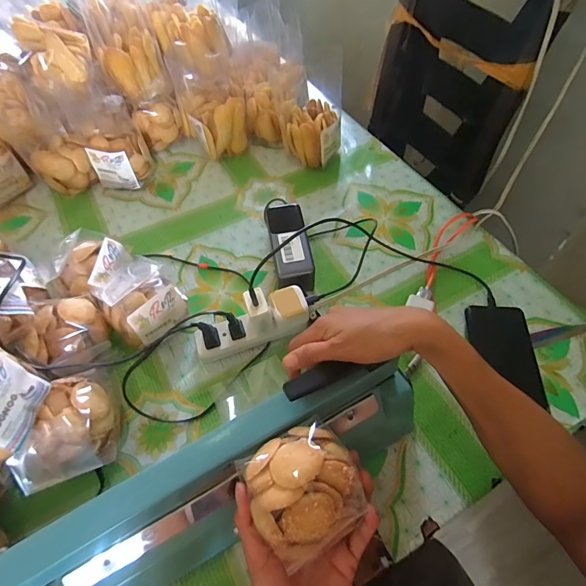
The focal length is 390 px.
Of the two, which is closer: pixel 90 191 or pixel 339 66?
pixel 90 191

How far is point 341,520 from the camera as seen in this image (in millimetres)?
295

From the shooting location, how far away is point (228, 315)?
47.8 cm

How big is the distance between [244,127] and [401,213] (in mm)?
327

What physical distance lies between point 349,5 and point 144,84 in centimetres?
101.6

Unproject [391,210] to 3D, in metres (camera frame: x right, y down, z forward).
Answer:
(0.164, -0.139, 0.651)

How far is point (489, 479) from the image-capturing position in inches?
16.25

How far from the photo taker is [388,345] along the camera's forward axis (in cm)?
32.1

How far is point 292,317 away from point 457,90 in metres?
0.627

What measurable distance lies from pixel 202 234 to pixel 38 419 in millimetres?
346

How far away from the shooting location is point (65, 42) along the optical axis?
593 millimetres

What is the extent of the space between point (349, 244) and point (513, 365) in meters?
0.281

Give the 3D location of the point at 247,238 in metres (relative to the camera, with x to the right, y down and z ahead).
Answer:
(-0.073, -0.087, 0.624)

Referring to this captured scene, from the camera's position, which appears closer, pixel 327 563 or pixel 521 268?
pixel 327 563

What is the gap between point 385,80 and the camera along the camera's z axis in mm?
897

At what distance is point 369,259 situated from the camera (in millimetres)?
593

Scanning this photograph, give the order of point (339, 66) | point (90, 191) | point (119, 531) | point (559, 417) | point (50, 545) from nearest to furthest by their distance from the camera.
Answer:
point (50, 545)
point (119, 531)
point (559, 417)
point (90, 191)
point (339, 66)

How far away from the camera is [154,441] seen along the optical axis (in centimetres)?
45.5

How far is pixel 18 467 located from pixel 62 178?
0.466 meters

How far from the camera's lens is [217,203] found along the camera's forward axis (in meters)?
0.668

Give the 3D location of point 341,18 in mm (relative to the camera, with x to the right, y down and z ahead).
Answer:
(171, -972, 1378)

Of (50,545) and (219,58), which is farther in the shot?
(219,58)

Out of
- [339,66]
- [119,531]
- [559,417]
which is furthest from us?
[339,66]
